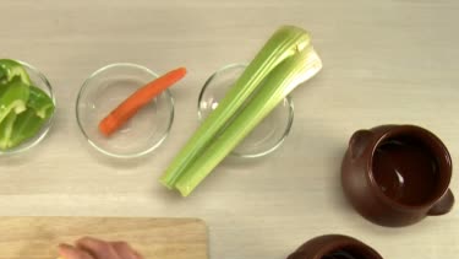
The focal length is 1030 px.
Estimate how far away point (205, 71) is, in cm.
122.6
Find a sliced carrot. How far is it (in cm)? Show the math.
Position in the image: (138, 101)
Edges: (100, 130), (184, 68)
Size in the image = sqrt((184 - 100)^2 + (130 - 68)^2) = 104 px
Real size: about 12.0 cm
Depth = focal length * real size / size in the image = 1030 * 12.0 / 104 = 118.8 cm
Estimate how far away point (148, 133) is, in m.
1.21
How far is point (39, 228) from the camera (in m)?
1.16
